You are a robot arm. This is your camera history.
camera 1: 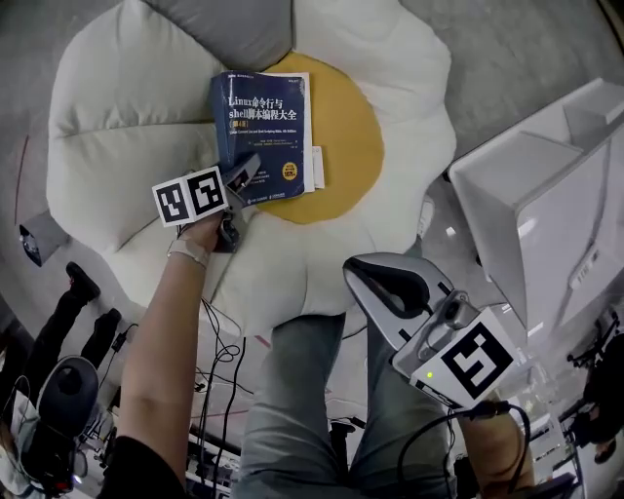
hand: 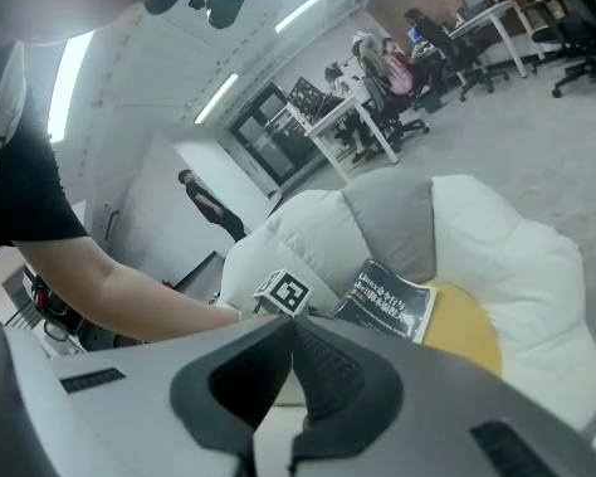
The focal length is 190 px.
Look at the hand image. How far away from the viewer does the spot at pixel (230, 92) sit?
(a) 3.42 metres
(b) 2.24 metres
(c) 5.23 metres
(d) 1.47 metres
a
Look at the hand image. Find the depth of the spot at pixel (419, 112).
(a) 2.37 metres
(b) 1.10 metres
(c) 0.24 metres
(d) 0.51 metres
a
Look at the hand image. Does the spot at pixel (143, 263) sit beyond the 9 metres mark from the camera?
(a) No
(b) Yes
a
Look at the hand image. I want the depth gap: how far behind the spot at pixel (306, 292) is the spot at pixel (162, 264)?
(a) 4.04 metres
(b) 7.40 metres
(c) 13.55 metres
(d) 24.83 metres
a
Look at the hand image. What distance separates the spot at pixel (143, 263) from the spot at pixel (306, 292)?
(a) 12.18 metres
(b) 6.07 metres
b
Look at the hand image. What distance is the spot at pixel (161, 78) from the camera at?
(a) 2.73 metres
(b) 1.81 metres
b
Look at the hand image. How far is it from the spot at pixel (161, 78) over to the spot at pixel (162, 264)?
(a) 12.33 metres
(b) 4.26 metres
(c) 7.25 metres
b
